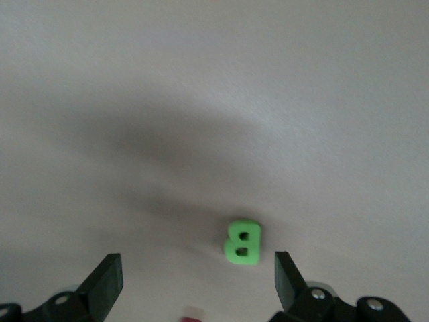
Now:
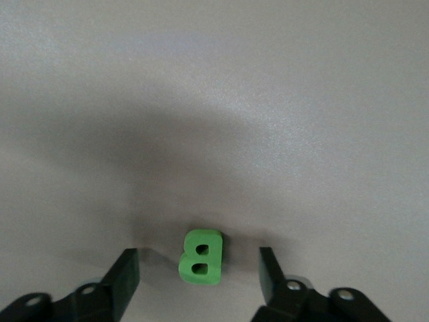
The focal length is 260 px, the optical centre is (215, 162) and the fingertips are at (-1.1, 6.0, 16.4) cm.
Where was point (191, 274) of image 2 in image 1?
[234, 256]
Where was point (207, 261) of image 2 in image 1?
[248, 245]
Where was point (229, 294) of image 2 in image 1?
[268, 272]
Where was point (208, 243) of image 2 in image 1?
[248, 231]
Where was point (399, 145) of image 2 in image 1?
[407, 148]
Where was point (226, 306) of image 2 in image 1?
[264, 282]
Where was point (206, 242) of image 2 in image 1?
[247, 230]
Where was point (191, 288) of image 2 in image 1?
[234, 266]
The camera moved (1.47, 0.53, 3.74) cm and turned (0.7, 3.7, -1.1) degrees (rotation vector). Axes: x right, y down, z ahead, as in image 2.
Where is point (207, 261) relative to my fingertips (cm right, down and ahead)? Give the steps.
In image 1: (248, 245)
Lens distortion: small
Without the rotation = (248, 245) rotated by (-0.7, -3.7, 1.1) degrees = (230, 248)
Shift in x = 230 - 207 = 23 px
Pixels from centre = 230 - 215 = 15 px
Depth = (focal length * move right - pixels from centre * move ahead) / shift = (260 * 1.47 - 15 * 3.74) / 23 = (382.2 - 56.1) / 23 = 326.1 / 23 = 14.2 cm
Right of the camera = (x - centre x) * depth / focal length = (207 - 215) * 14.2 / 260 = -0.4 cm
Down from the camera = (y - centre y) * depth / focal length = (261 - 162) * 14.2 / 260 = 5.4 cm
Offset = (right, down, depth) - fingertips = (-0.4, 5.4, 14.2) - (-1.1, 6.0, 16.4) = (0.7, -0.6, -2.2) cm
If I closed now, would that point be between the fingertips? yes
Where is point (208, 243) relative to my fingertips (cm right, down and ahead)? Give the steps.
In image 1: (248, 231)
Lens distortion: small
Without the rotation = (248, 231) rotated by (-0.7, -3.7, 1.1) degrees = (230, 234)
Shift in x = 230 - 208 = 22 px
Pixels from centre = 230 - 215 = 15 px
Depth = (focal length * move right - pixels from centre * move ahead) / shift = (260 * 1.47 - 15 * 3.74) / 22 = (382.2 - 56.1) / 22 = 326.1 / 22 = 14.8 cm
Right of the camera = (x - centre x) * depth / focal length = (208 - 215) * 14.8 / 260 = -0.4 cm
Down from the camera = (y - centre y) * depth / focal length = (243 - 162) * 14.8 / 260 = 4.6 cm
Offset = (right, down, depth) - fingertips = (-0.4, 4.6, 14.8) - (-1.1, 6.0, 16.4) = (0.7, -1.4, -1.6) cm
If I closed now, would that point be between the fingertips? maybe
